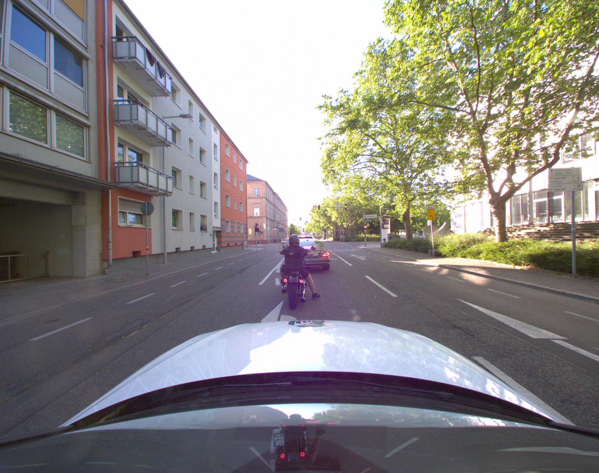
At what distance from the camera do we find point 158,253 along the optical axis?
12.8 meters

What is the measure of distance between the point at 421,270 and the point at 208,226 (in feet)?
54.2

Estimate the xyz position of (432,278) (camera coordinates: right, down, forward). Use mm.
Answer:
(4589, 1530, 8005)

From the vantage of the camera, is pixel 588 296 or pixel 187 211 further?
pixel 187 211

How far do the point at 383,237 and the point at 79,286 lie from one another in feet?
102

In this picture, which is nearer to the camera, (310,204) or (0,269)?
(0,269)

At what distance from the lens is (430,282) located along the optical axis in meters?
7.32

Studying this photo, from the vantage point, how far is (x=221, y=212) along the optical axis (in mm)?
22450

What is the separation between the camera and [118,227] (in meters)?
10.1

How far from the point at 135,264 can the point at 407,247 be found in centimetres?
1970

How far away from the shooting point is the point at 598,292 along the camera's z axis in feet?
18.6

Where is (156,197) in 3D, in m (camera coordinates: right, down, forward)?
(-8.38, -2.10, 12.77)

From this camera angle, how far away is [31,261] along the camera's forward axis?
9.10m

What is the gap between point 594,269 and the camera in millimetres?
6861

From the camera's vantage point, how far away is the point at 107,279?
878 cm

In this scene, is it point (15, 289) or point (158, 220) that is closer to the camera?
point (15, 289)

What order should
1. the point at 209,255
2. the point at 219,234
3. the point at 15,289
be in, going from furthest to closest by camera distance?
the point at 219,234, the point at 209,255, the point at 15,289

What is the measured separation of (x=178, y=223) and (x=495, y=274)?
17417 mm

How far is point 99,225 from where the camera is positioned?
9.40m

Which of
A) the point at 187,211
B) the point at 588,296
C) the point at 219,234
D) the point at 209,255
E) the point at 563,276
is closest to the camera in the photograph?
the point at 588,296

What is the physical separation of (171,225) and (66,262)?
545 cm

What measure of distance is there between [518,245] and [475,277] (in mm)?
4000

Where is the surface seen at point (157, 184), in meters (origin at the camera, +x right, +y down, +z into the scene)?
(-7.29, -2.50, 11.19)
